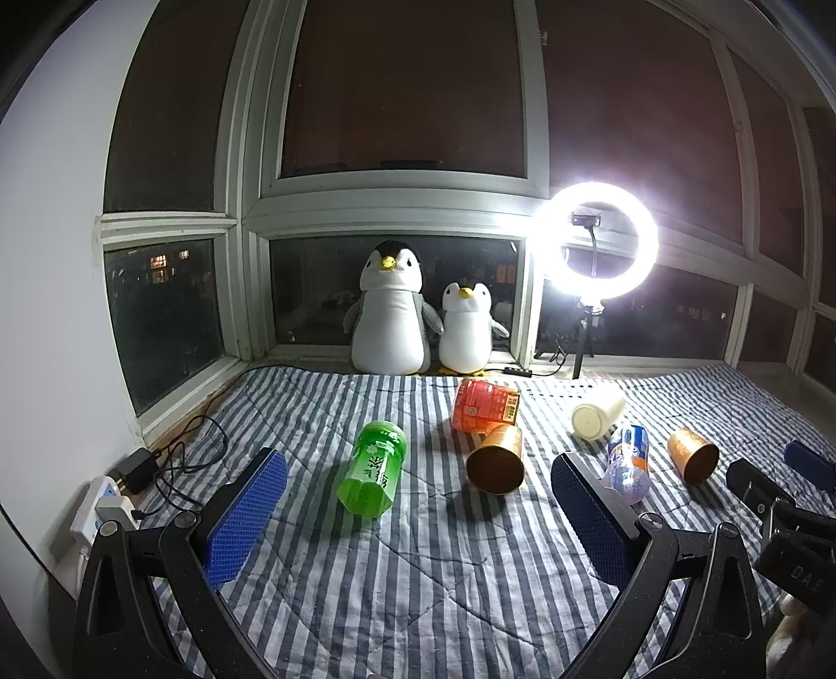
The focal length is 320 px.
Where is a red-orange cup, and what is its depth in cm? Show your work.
Location: (483, 405)
Endpoints: (454, 402), (517, 413)
Span in pixels = √((517 − 454)² + (413 − 402)²) = 64 px
Real span ≈ 10.0 cm
Distance from the camera = focal length × real span ÷ span in pixels = 320 × 10.0 ÷ 64 = 50.0 cm
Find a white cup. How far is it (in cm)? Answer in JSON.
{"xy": [599, 410], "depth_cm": 47.1}
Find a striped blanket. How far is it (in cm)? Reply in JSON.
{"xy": [418, 574], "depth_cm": 27.3}
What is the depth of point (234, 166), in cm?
62.4
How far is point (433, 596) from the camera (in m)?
0.25
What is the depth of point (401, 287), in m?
0.69
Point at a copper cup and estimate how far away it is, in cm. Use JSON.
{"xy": [497, 457], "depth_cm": 41.3}
